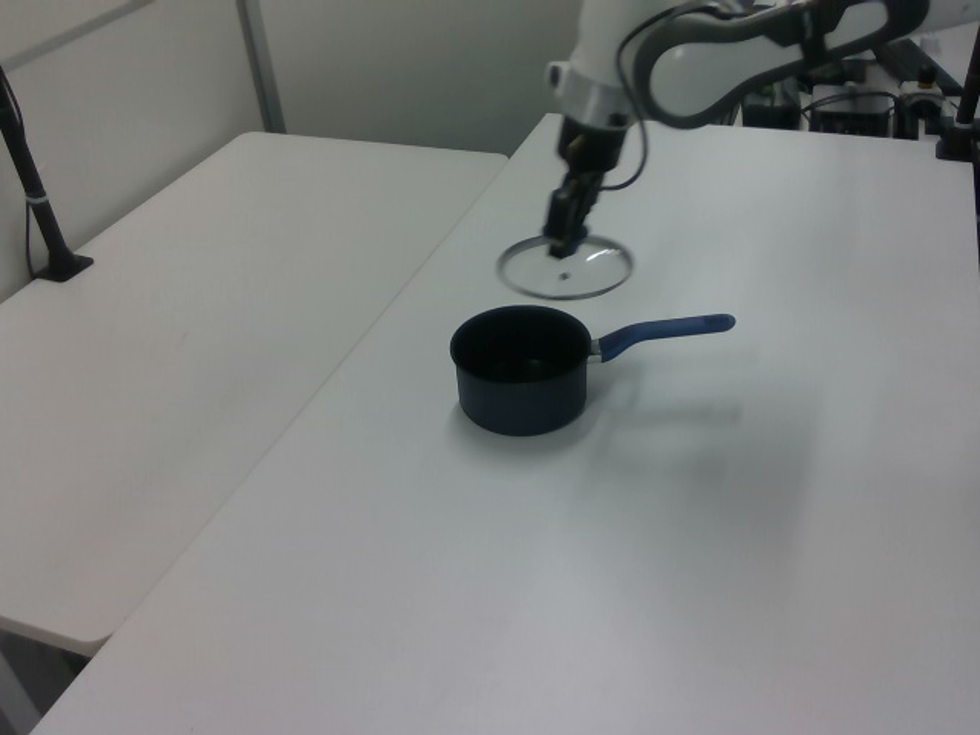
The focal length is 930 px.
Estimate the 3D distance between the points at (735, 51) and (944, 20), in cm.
18.3
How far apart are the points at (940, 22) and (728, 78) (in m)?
0.19
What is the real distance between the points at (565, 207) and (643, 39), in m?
0.20
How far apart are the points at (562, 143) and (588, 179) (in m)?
0.05
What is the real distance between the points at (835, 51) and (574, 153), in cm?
30.1
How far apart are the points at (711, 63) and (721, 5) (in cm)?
11.1
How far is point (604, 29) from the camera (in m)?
0.94
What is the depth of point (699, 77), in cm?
85.4
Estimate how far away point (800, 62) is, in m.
0.84
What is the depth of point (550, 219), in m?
1.07
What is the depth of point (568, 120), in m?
1.03
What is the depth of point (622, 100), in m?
0.98
